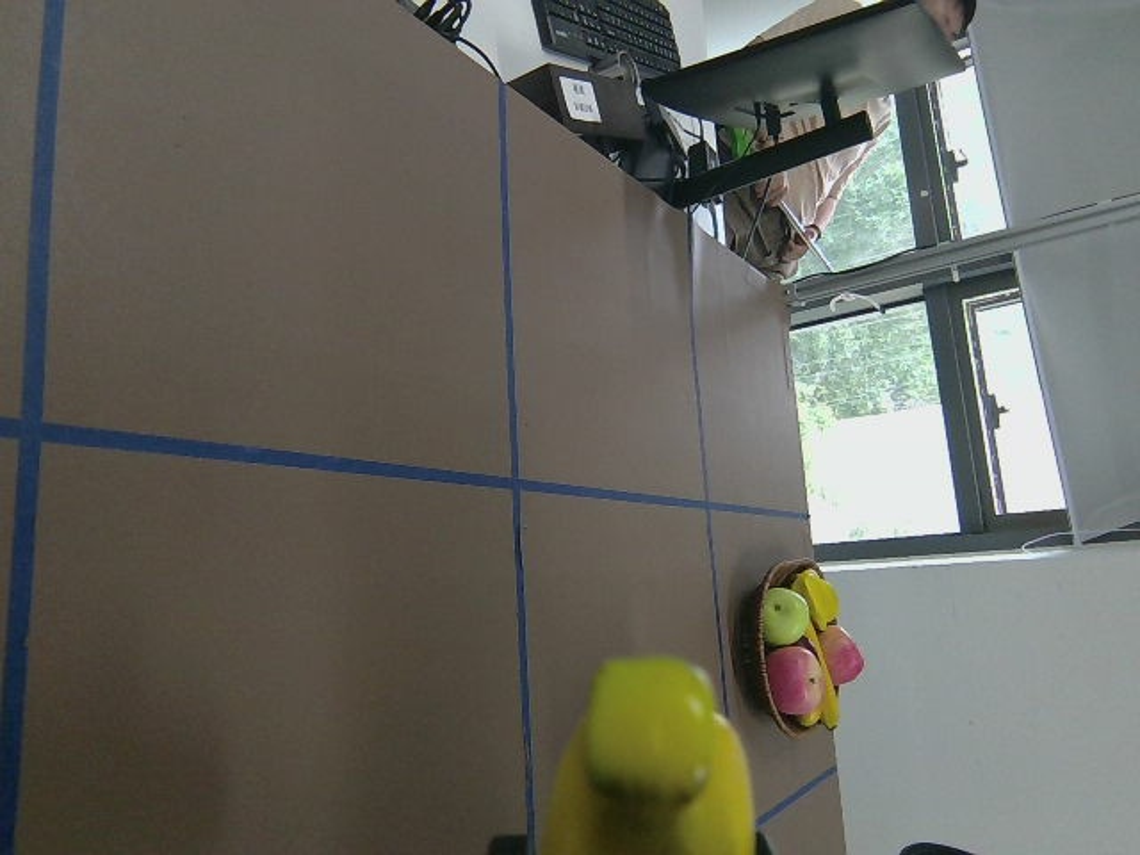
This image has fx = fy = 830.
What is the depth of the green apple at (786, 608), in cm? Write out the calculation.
Actual size ≈ 7.3 cm
Edges: (786, 588), (786, 643)
Apparent size = 643 − 588 = 55 px
Distance = focal length × actual size ÷ apparent size = 830 × 7.3 ÷ 55 = 110.2 cm
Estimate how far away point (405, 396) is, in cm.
63.6
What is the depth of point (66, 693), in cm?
40.8
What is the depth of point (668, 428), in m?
1.002
